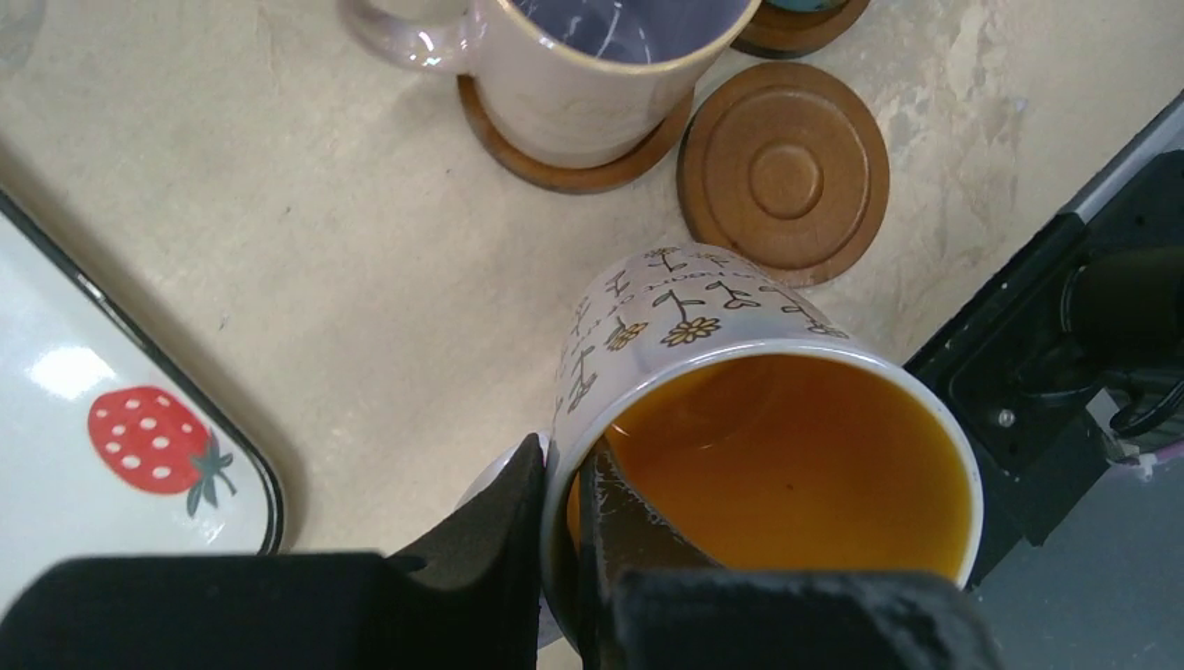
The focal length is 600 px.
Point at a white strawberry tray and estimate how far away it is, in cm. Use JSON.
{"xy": [133, 478], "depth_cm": 25.1}
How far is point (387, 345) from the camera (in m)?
0.271
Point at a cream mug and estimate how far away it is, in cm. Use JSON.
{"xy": [585, 66], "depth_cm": 15.7}
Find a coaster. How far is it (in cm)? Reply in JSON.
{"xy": [782, 161], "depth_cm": 29.3}
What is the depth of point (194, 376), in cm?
25.7
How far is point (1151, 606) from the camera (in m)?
0.350
